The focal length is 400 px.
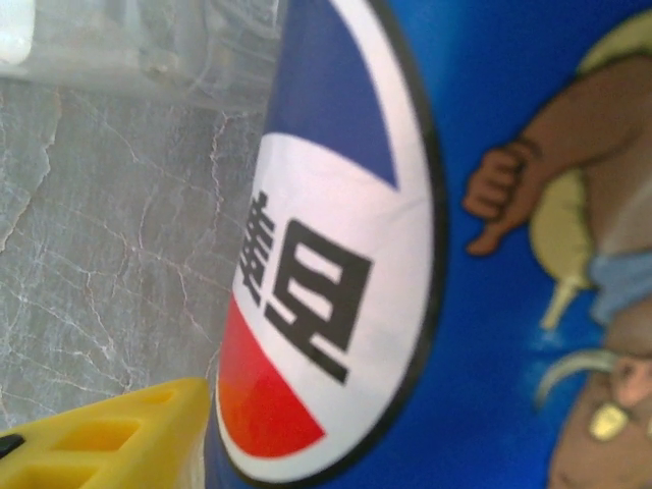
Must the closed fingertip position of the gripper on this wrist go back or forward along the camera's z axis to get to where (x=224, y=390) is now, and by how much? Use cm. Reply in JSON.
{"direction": "back", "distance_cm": 2.8}

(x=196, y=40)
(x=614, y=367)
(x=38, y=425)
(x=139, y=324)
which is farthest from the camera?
(x=139, y=324)

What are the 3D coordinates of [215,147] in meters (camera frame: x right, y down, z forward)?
(-0.025, -0.023, 0.094)

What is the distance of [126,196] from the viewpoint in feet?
0.338

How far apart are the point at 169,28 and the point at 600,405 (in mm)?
102

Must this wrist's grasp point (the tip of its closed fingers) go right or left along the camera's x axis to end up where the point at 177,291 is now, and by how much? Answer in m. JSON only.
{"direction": "left", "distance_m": 0.039}

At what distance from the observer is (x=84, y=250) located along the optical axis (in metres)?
0.111

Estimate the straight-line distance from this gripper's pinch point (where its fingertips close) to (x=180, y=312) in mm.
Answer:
45

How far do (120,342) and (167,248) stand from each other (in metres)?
0.036

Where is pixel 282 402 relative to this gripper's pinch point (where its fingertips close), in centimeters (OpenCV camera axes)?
(-0.6, -1.4, -4.0)

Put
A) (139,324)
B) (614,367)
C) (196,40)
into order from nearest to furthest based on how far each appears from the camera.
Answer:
(614,367) → (196,40) → (139,324)

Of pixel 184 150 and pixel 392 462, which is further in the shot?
pixel 184 150

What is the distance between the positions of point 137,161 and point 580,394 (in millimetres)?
101

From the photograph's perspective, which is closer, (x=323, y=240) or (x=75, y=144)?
(x=323, y=240)

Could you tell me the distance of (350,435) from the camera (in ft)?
0.157

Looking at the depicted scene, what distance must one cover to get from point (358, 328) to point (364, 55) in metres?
0.032

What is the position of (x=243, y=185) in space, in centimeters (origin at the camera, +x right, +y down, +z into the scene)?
(-1.8, -1.4, 9.4)

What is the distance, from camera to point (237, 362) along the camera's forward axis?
6.2 centimetres

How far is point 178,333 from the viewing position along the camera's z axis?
110 millimetres

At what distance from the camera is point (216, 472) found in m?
0.064

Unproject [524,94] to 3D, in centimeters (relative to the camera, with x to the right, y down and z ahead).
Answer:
(2.0, -1.5, 4.0)

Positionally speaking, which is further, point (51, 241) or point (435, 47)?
point (51, 241)

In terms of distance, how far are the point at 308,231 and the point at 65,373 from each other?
0.116 metres

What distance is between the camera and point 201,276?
104 millimetres

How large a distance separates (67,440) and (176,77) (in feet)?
0.248

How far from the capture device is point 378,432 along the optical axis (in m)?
0.047

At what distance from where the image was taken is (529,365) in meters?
0.042
